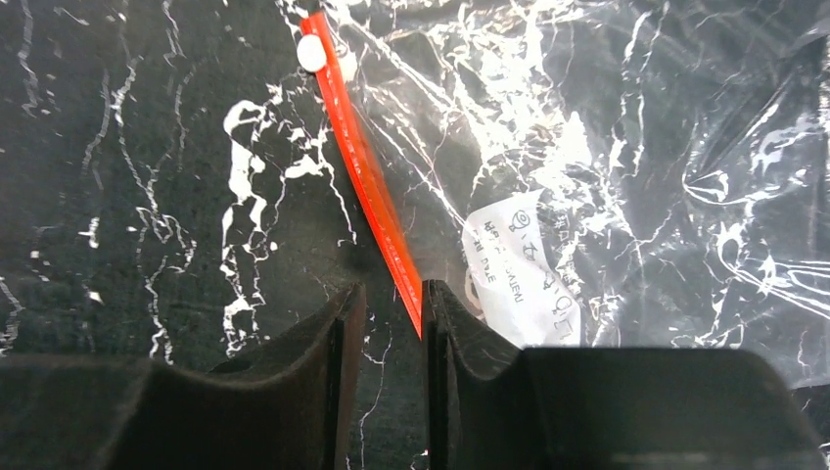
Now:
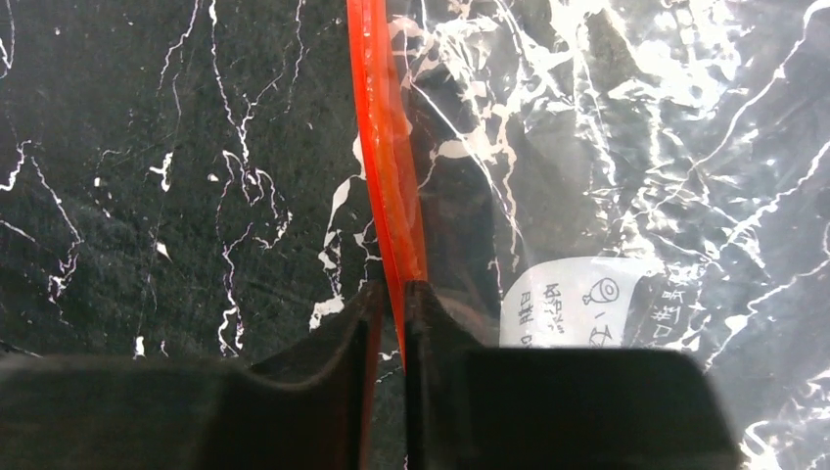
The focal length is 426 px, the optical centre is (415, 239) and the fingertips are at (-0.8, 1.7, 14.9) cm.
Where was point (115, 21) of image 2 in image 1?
[46, 135]
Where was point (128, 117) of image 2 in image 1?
[59, 199]
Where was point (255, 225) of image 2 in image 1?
[169, 257]
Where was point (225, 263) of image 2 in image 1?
[149, 294]
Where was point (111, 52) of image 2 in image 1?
[43, 156]
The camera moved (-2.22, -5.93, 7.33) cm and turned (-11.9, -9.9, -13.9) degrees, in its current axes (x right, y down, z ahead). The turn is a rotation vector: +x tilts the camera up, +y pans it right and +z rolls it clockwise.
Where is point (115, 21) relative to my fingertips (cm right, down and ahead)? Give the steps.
Match in image 1: (46, 135)
Lens distortion: small
Without the rotation = (46, 135) rotated by (11.9, 9.9, 13.9) degrees = (176, -23)
Parallax in x = 176 - 115 = 61 px
Pixels from centre = 176 - 415 = -239 px
Depth = (focal length · move right - pixels from centre · move ahead) / parallax = (426 · (-2.22) - (-239) · 7.33) / 61 = (-945.72 - (-1751.87)) / 61 = 806.15 / 61 = 13.2 cm
Right of the camera ≈ -9.4 cm
Down from the camera ≈ -6.9 cm
From the fingertips = (right, down, depth) - fingertips = (-9.4, -6.9, 13.2) - (-0.8, 1.7, 14.9) = (-8.6, -8.6, -1.7) cm
Between the fingers? no
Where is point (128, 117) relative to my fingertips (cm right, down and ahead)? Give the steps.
Match in image 1: (59, 199)
Lens distortion: small
Without the rotation = (59, 199) rotated by (11.9, 9.9, 13.9) degrees = (181, 45)
Parallax in y = 45 - 117 = -72 px
Pixels from centre = 45 - 239 = -194 px
Depth = (focal length · move down - pixels from centre · move ahead) / parallax = (426 · (-5.93) - (-194) · 7.33) / (-72) = (-2526.18 - (-1422.02)) / (-72) = -1104.16 / (-72) = 15.3 cm
Right of the camera = (x - centre x) · depth / focal length = (128 - 415) · 15.3 / 426 = -10.3 cm
Down from the camera = (y - centre y) · depth / focal length = (117 - 239) · 15.3 / 426 = -4.4 cm
From the fingertips = (right, down, depth) - fingertips = (-10.3, -4.4, 15.3) - (-0.8, 1.7, 14.9) = (-9.5, -6.1, 0.4) cm
Between the fingers? no
